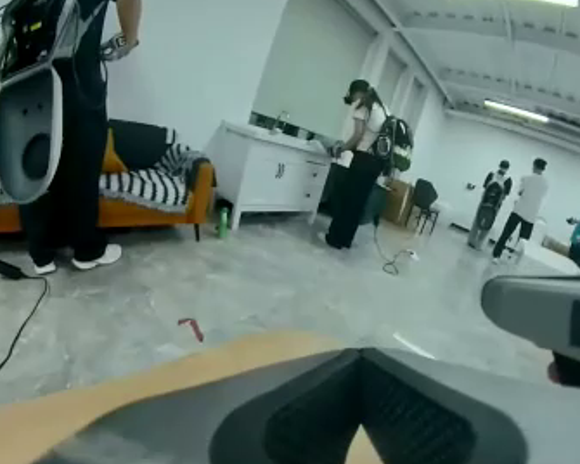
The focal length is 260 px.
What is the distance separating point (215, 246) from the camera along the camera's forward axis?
5.968 ft

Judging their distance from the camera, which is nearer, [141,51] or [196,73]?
[141,51]

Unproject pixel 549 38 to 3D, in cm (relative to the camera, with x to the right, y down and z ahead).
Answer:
(253.8, -203.2, 143.8)

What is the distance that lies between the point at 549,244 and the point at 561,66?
3308mm

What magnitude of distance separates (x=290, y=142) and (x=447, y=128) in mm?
4440

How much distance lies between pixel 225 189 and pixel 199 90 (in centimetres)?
81.5

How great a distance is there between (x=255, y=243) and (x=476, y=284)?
2.21m

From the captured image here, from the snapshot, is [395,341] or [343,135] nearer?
[395,341]

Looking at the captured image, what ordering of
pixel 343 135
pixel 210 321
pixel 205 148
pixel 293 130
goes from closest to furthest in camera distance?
pixel 210 321, pixel 205 148, pixel 293 130, pixel 343 135

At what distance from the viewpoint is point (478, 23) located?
77.48 inches

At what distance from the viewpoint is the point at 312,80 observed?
8.884 ft

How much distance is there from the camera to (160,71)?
169.1 centimetres

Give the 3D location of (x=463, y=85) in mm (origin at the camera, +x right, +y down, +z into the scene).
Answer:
(2919, -2609, 3530)

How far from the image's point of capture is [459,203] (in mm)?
4747

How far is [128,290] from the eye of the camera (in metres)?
1.20

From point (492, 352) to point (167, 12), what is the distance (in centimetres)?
312.0

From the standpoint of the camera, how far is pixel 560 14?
3.758 feet

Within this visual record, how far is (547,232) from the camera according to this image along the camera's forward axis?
3.54 meters

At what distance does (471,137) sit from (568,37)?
323.3 cm

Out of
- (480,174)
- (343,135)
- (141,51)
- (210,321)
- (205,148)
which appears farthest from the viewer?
(480,174)

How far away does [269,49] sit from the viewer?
209.6 centimetres

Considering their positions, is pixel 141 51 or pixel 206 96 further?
pixel 206 96

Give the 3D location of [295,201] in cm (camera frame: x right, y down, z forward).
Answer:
(4.4, -28.5, 248.6)
